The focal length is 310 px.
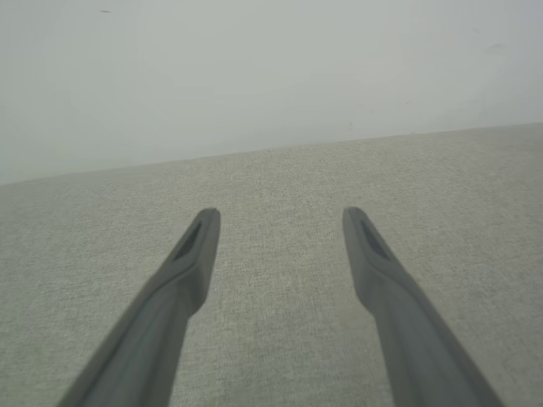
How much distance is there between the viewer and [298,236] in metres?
0.237

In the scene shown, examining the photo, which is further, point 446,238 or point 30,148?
point 30,148

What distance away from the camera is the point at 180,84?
51.5 cm

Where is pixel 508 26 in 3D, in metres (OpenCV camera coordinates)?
(0.421, -0.315, 0.500)

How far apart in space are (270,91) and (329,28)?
13.7cm

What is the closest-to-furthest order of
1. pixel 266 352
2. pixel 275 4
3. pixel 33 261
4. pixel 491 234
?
pixel 266 352 → pixel 491 234 → pixel 33 261 → pixel 275 4

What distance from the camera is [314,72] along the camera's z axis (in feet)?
1.707

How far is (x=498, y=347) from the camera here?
0.153 meters

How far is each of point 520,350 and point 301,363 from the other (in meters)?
0.114

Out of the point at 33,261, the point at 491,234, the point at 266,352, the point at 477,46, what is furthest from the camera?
the point at 477,46

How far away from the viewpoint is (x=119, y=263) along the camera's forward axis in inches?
9.23

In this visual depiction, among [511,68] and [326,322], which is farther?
[511,68]

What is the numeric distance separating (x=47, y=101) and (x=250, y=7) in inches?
14.11

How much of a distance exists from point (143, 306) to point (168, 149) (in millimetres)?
541

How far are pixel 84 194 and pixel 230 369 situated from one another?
0.264 meters

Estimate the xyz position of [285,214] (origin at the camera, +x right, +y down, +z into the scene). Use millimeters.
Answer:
(13, 9, 262)

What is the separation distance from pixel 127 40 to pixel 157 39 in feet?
0.143

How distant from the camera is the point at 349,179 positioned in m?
0.302

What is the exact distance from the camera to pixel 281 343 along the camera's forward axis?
170 mm

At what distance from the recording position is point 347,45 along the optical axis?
19.73 inches

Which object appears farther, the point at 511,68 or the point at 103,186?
the point at 511,68

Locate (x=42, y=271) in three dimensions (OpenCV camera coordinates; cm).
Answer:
(-16.8, 5.0, 23.7)

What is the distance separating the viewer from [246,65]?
1.660ft
